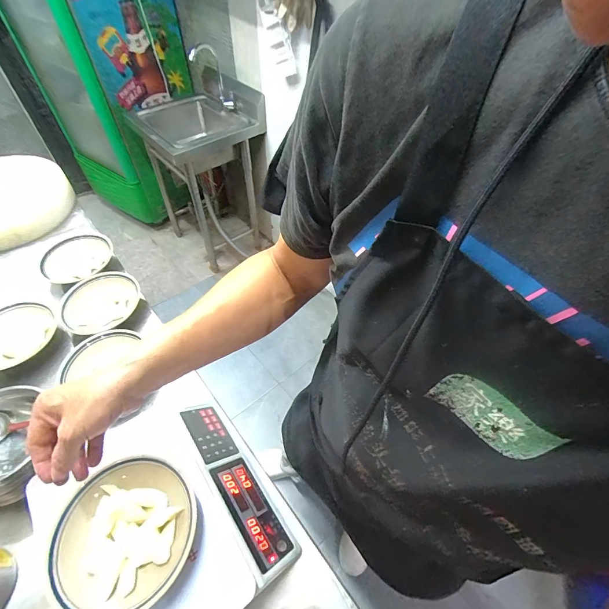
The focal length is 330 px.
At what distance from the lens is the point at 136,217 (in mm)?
2127

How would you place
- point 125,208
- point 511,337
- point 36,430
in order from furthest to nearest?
point 125,208
point 36,430
point 511,337

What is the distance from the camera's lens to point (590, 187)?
0.503ft

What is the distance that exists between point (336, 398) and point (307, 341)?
1276 mm

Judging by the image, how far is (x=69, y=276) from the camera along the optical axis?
34.80 inches

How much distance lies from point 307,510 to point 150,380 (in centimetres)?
118.0

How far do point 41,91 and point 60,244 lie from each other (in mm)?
1291

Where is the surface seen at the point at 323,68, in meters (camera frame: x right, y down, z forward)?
(0.013, -0.170, 0.237)

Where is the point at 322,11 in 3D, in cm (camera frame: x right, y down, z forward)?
(5.6, -93.2, 104.8)

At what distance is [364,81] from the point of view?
216 millimetres

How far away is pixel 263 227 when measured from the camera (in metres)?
2.140

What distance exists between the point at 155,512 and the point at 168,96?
2.012 metres

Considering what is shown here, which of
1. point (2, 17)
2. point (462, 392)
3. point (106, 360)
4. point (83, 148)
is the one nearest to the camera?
point (462, 392)

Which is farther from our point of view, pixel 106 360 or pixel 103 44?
pixel 103 44

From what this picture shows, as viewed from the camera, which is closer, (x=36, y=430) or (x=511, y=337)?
(x=511, y=337)

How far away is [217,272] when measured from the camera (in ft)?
6.605

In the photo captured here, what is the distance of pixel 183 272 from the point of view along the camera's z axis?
1.950 metres

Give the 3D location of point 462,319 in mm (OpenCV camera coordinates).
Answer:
(107, 10, 223)

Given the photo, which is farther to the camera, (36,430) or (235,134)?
(235,134)

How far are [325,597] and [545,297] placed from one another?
0.621 meters

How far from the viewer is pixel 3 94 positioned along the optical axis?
5.255ft

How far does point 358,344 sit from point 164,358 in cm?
22.8

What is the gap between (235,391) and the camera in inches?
59.73
